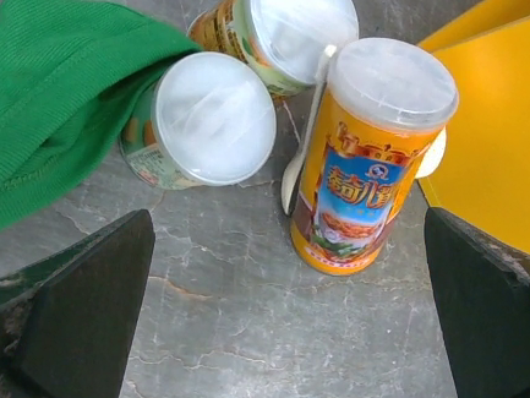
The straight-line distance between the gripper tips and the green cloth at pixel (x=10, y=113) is 143mm.
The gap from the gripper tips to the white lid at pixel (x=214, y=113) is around 105mm.
